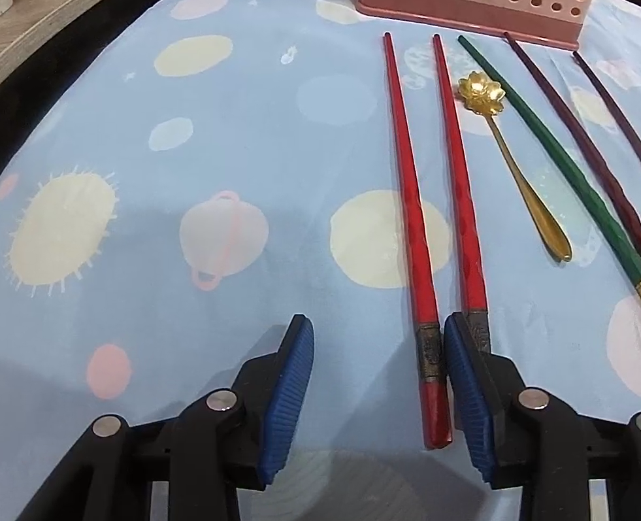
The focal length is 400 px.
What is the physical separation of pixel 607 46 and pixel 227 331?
0.369 metres

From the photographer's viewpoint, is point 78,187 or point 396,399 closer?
point 396,399

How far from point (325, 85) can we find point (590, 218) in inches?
5.96

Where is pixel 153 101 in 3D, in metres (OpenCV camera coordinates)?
(-0.097, -0.086, 0.201)

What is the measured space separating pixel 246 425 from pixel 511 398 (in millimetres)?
56

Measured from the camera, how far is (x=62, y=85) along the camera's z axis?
24.6 cm

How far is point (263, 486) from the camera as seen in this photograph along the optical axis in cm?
7.1

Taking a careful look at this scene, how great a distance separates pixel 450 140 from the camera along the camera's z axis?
0.175m

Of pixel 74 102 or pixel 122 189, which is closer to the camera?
pixel 122 189

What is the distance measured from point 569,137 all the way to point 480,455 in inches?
7.21

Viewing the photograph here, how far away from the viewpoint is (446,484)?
4.03 inches

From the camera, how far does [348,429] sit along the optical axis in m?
0.114

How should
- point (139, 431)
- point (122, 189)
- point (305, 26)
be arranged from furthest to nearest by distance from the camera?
point (305, 26) → point (122, 189) → point (139, 431)

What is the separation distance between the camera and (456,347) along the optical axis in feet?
0.337

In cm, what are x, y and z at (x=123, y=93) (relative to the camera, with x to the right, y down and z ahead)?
(-12.4, -9.6, 20.8)

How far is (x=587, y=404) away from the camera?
109 mm

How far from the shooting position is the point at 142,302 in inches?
5.39

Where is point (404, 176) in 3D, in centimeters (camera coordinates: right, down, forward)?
(3.5, -3.5, 16.4)

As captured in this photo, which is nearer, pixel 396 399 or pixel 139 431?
pixel 139 431

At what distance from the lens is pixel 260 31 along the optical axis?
23.6 cm

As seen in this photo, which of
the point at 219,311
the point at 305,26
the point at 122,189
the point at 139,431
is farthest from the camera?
the point at 305,26

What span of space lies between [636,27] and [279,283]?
485 millimetres

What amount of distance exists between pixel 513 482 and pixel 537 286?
8.9 centimetres
